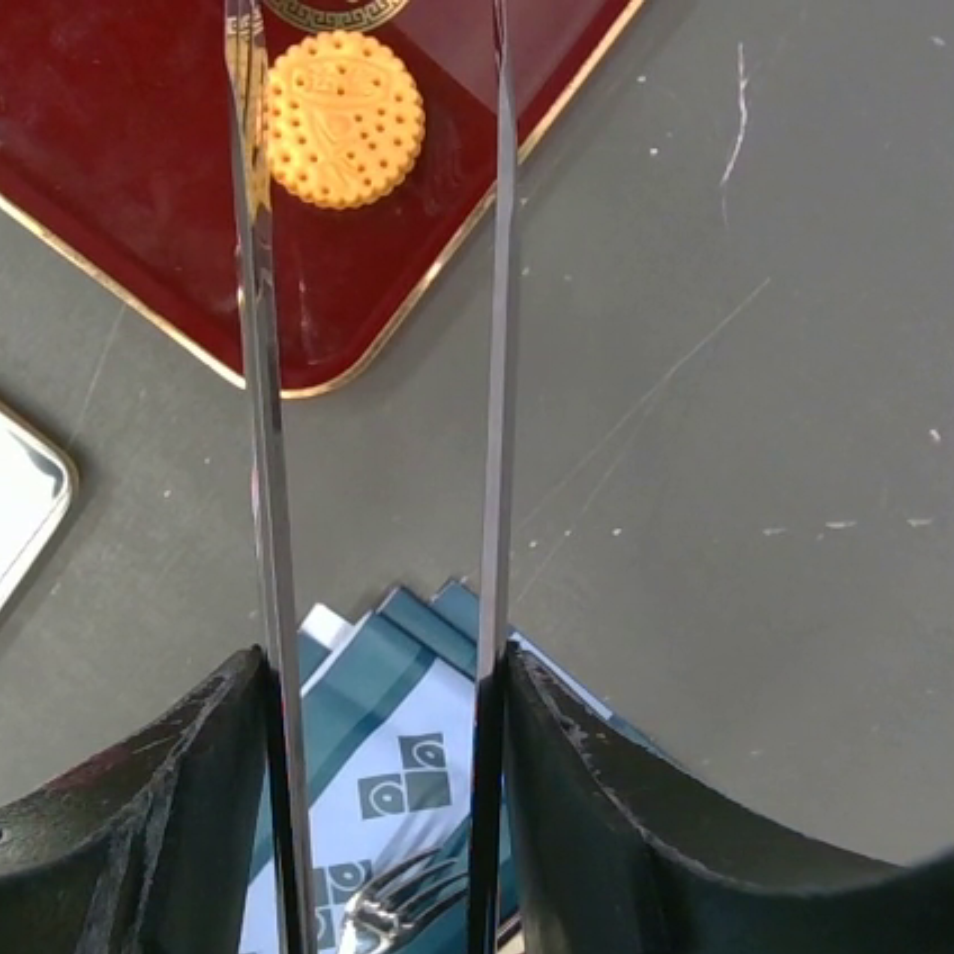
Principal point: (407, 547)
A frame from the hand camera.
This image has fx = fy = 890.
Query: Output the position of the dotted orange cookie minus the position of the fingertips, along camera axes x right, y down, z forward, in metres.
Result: [-0.013, -0.141, 0.101]
